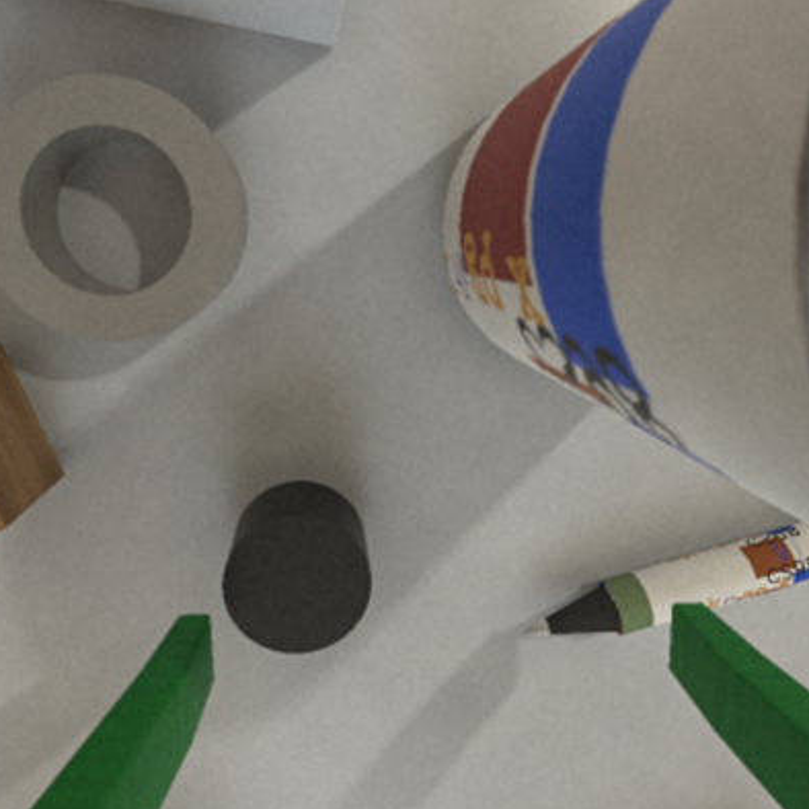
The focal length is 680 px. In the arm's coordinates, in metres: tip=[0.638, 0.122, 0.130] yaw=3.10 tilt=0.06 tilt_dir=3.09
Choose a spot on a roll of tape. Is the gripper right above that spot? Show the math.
Roll of tape: at (35, 181)
Where the gripper would land: (415, 559)
Gap right in the picture: about -0.076 m
Gap up in the picture: about 0.090 m
Picture right, in the arm's axes = (cos(yaw), sin(yaw)) = (cos(3.10), sin(3.10)) = (-0.999, 0.042)
Picture up, in the arm's axes = (-sin(yaw), cos(yaw)) = (-0.042, -0.999)
Move = gap right * picture right + gap up * picture up = -0.076 * (-0.999, 0.042) + 0.090 * (-0.042, -0.999) = (0.072, -0.093) m
Goal = tip + move = (0.638, 0.122) + (0.072, -0.093) = (0.710, 0.029) m
Distance to move = sqrt(0.072^2 + (-0.093)^2) = 0.118 m
Lined up (within 0.02 m)? 0.118 >= 0.02, so no
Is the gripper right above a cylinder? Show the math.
Cylinder: at (298, 569)
Where the gripper would land: (415, 559)
Gap right in the picture: about -0.027 m
Gap up in the picture: about 0.009 m
Picture right, in the arm's axes = (cos(yaw), sin(yaw)) = (cos(3.10), sin(3.10)) = (-0.999, 0.042)
Picture up, in the arm's axes = (-sin(yaw), cos(yaw)) = (-0.042, -0.999)
Move = gap right * picture right + gap up * picture up = -0.027 * (-0.999, 0.042) + 0.009 * (-0.042, -0.999) = (0.027, -0.010) m
Goal = tip + move = (0.638, 0.122) + (0.027, -0.010) = (0.665, 0.112) m
Distance to move = sqrt(0.027^2 + (-0.010)^2) = 0.029 m
Lined up (within 0.02 m)? 0.029 >= 0.02, so no
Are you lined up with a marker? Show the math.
Marker: at (703, 582)
Where the gripper would land: (415, 559)
Gap right in the picture: about 0.065 m
Gap up in the picture: about -0.004 m
Picture right, in the arm's axes = (cos(yaw), sin(yaw)) = (cos(3.10), sin(3.10)) = (-0.999, 0.042)
Picture up, in the arm's axes = (-sin(yaw), cos(yaw)) = (-0.042, -0.999)
Move = gap right * picture right + gap up * picture up = 0.065 * (-0.999, 0.042) + (-0.004) * (-0.042, -0.999) = (-0.065, 0.007) m
Goal = tip + move = (0.638, 0.122) + (-0.065, 0.007) = (0.573, 0.129) m
Distance to move = sqrt((-0.065)^2 + 0.007^2) = 0.065 m
Lined up (within 0.02 m)? 0.065 >= 0.02, so no
